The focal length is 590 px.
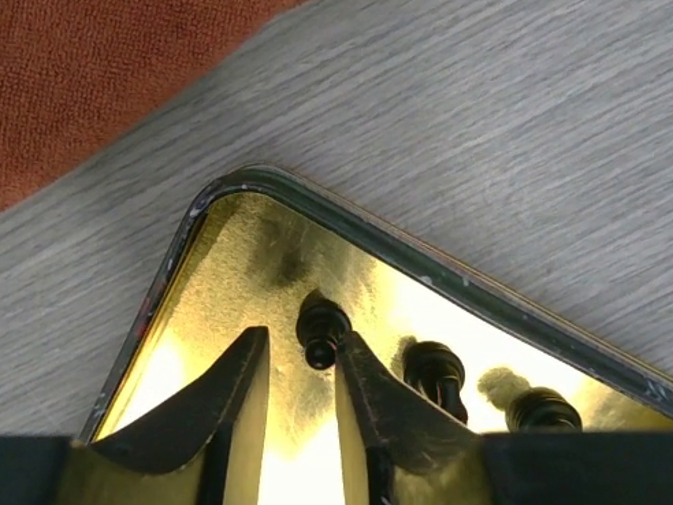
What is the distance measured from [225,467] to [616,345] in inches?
5.82

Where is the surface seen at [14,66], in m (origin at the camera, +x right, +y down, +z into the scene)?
(-0.078, -0.045, 0.140)

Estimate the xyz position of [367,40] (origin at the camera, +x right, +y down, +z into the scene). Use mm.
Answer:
(8, -56, 158)

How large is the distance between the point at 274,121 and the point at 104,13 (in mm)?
49

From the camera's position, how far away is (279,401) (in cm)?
17.5

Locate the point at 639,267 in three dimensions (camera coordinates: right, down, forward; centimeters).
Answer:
(8.8, 0.5, 17.6)

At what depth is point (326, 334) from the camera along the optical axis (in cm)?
16.0

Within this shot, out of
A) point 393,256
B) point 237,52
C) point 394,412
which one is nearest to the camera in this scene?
point 394,412

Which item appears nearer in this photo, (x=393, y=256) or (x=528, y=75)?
(x=393, y=256)

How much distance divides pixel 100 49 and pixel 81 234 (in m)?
0.05

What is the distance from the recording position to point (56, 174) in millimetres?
153

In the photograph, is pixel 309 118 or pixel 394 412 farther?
pixel 309 118

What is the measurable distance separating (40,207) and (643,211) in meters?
0.17

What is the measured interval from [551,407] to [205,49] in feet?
0.45

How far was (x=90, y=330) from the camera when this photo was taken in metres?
0.17

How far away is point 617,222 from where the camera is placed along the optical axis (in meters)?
0.17

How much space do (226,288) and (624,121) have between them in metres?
0.12

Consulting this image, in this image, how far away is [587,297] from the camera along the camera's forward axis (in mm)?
177

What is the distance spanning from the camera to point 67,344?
0.17m

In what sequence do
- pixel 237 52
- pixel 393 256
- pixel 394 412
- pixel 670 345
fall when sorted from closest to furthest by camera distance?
pixel 394 412 → pixel 393 256 → pixel 237 52 → pixel 670 345

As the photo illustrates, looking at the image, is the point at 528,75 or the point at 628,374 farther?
the point at 528,75

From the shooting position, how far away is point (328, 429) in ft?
0.58

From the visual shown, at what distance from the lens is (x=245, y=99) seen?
0.16 meters
